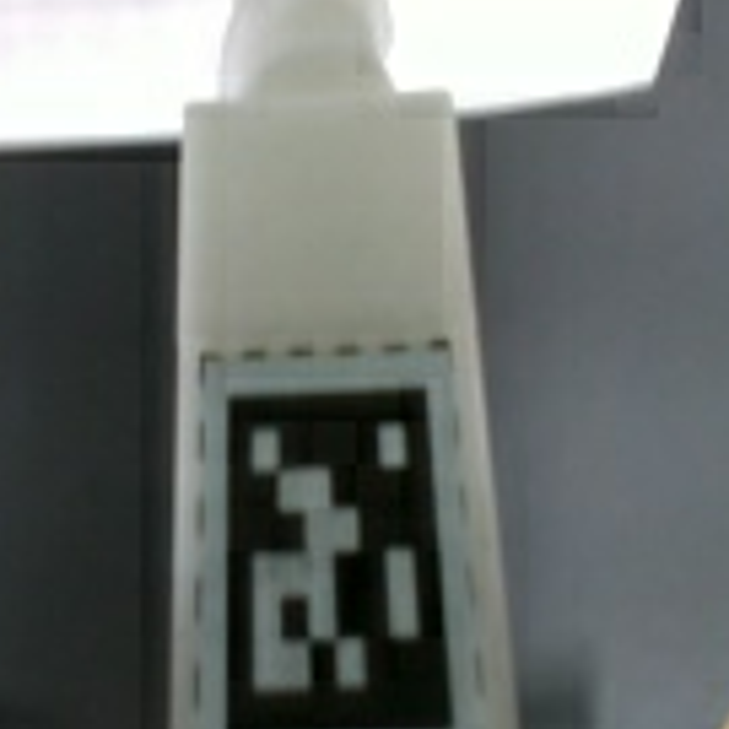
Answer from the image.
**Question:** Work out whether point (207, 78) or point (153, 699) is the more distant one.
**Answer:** point (153, 699)

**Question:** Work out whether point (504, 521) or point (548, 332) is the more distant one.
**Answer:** point (504, 521)

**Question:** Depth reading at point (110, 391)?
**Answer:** 26.0 cm

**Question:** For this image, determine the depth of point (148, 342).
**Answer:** 25.2 cm

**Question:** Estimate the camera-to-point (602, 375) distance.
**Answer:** 28.6 cm

